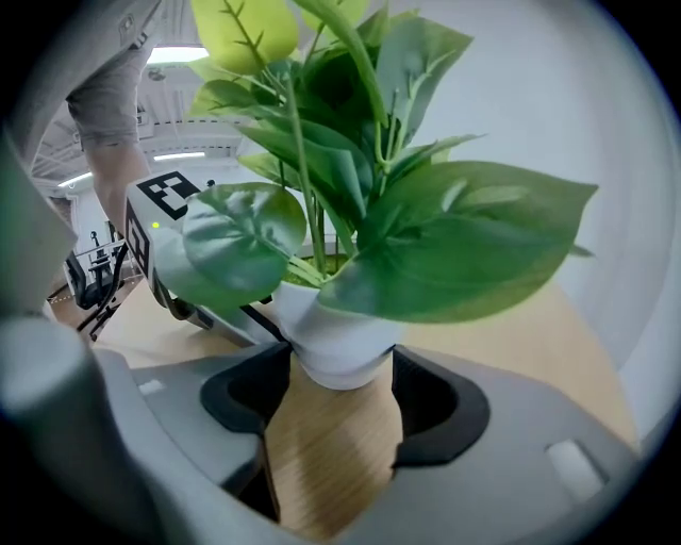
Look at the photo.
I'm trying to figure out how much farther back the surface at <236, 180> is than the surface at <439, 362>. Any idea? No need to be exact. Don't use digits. Three thousand eighty-eight millimetres.
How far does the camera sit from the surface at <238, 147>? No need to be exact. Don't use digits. Two thousand seven hundred six millimetres.
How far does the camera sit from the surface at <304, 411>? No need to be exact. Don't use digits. Eighty-eight millimetres.
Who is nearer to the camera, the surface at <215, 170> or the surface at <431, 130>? The surface at <431, 130>.
